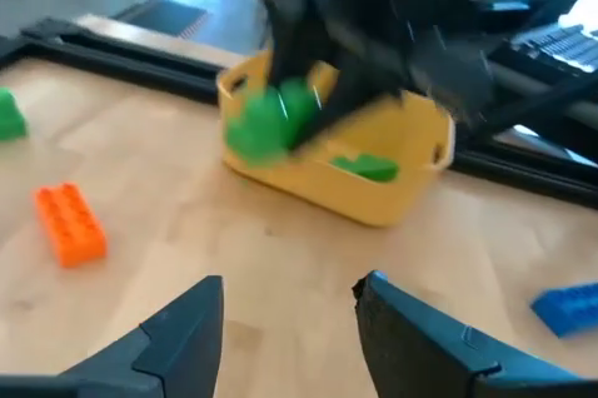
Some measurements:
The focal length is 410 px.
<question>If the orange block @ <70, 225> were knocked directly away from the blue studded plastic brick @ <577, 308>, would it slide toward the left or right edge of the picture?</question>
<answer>left</answer>
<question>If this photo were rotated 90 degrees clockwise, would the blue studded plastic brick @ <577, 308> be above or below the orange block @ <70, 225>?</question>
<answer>below</answer>
